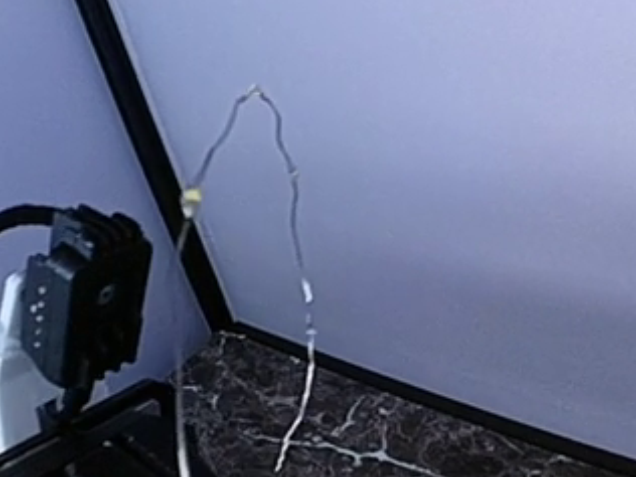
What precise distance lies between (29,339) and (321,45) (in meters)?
0.50

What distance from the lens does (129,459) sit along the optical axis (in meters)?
0.21

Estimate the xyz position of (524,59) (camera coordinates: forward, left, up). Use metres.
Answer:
(0.521, -0.166, 0.139)

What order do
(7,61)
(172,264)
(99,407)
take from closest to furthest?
1. (99,407)
2. (7,61)
3. (172,264)

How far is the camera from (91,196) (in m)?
0.88

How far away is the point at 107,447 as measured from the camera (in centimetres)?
21.0

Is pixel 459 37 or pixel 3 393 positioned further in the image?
pixel 459 37

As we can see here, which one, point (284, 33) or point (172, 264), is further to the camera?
point (172, 264)

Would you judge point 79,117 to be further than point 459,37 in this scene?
Yes

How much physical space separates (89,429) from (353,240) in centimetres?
57.4

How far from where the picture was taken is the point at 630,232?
543 mm

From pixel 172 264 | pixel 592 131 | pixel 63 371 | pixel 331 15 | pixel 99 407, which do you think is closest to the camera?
pixel 63 371

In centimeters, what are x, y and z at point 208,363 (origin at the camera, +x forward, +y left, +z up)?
(97.0, 15.5, -18.0)

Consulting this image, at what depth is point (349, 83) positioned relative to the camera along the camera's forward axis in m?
0.65

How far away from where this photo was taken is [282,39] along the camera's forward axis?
2.201 feet

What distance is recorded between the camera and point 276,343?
0.97 m

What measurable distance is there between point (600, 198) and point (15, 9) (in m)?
0.68

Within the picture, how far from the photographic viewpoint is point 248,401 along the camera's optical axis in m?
0.88

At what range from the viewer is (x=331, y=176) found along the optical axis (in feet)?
2.43

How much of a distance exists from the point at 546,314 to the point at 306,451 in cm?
32.1

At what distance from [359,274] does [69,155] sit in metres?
0.40

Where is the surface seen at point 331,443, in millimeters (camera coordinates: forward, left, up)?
(788, -18, -240)

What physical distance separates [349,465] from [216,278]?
0.39 m
